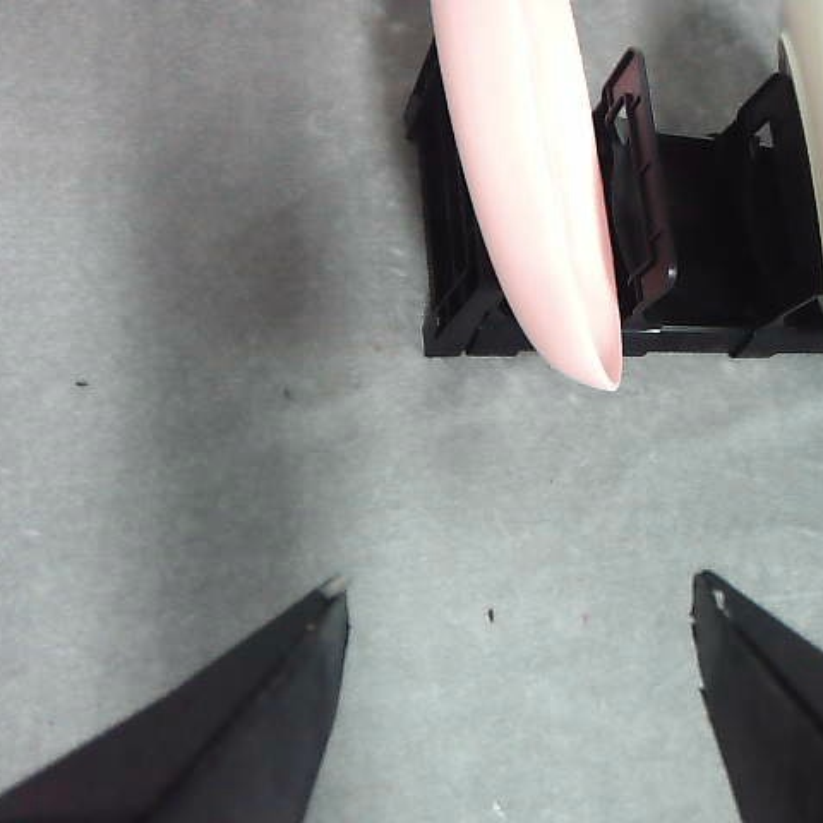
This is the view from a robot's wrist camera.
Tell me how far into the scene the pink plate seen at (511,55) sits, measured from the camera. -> 22.2 cm
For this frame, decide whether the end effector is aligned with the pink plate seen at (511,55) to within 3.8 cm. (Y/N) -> N
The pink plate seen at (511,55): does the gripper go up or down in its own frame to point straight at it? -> up
